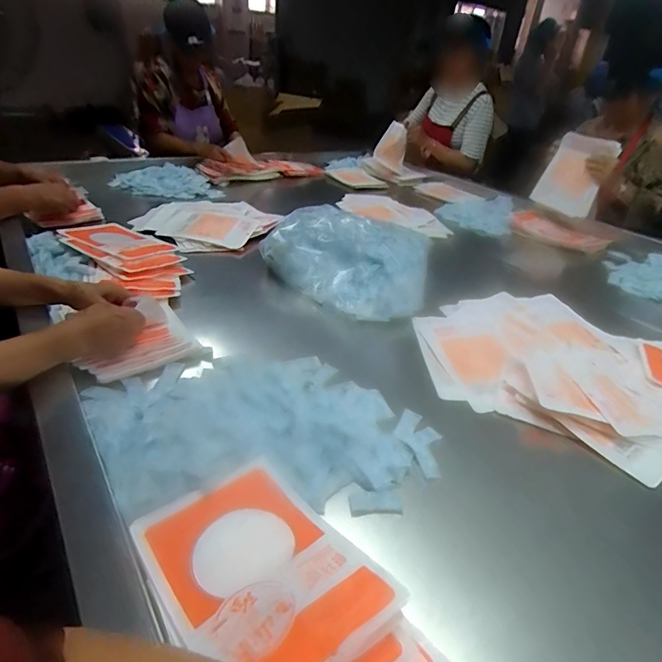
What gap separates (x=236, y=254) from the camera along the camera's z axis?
1176 mm

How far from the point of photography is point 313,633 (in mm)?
347

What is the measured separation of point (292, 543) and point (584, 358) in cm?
64.9

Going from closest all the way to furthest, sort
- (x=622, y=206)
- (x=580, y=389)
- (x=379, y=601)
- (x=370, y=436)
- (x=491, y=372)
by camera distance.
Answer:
(x=379, y=601) → (x=370, y=436) → (x=580, y=389) → (x=491, y=372) → (x=622, y=206)

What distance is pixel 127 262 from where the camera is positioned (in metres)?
0.97

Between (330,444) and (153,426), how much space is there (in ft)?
0.77

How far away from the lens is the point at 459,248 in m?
1.65

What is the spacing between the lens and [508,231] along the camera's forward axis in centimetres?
156.6

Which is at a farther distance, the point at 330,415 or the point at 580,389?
the point at 580,389

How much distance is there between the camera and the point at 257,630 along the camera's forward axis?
1.195 feet

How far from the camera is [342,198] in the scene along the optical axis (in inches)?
67.46

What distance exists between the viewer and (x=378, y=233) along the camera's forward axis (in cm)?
111.1

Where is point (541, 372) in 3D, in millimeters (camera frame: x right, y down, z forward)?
(359, 71, 745)

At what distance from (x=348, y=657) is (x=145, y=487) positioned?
28.6cm

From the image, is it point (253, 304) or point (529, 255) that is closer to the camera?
point (253, 304)

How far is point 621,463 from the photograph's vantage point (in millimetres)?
640

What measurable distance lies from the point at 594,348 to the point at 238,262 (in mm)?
844

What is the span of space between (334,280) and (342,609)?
69.6 centimetres

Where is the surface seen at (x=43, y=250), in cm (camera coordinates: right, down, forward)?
(-64.2, -18.0, 97.4)

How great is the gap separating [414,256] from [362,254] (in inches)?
5.37

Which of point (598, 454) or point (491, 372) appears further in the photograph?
point (491, 372)

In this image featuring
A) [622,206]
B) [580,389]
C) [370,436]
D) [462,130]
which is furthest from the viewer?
[462,130]

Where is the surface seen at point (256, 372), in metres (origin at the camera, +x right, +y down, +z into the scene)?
(-0.121, 0.068, 0.710)
